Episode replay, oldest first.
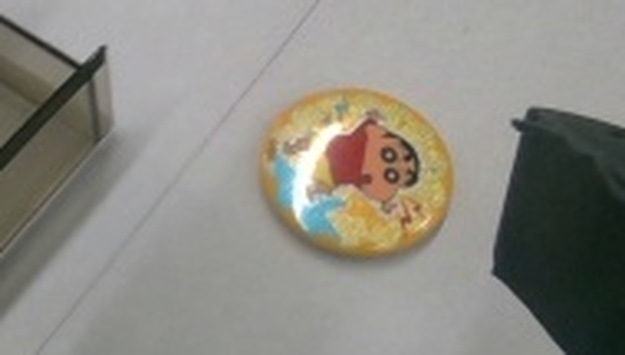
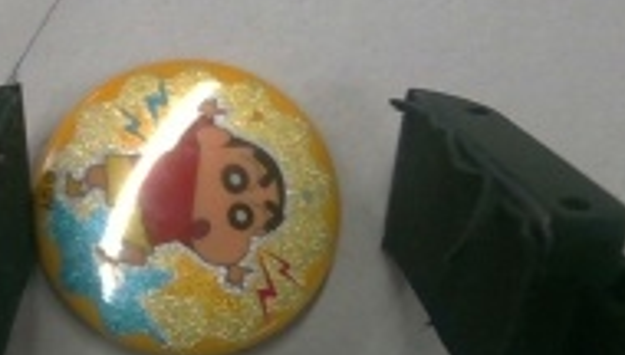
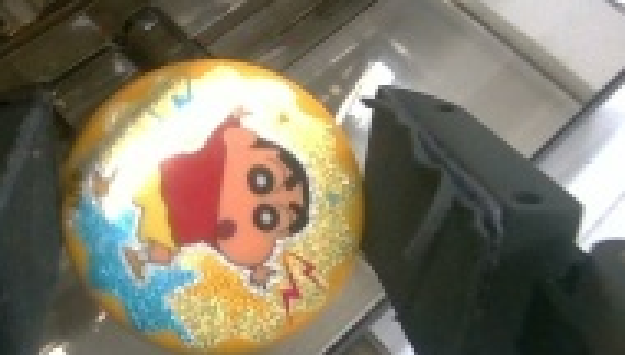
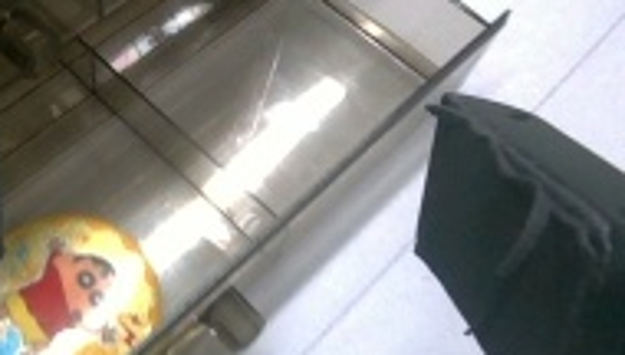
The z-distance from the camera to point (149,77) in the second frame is 4.1 in.
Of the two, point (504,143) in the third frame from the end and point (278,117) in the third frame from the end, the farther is point (278,117) in the third frame from the end.
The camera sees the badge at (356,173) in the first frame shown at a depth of 6.6 in.
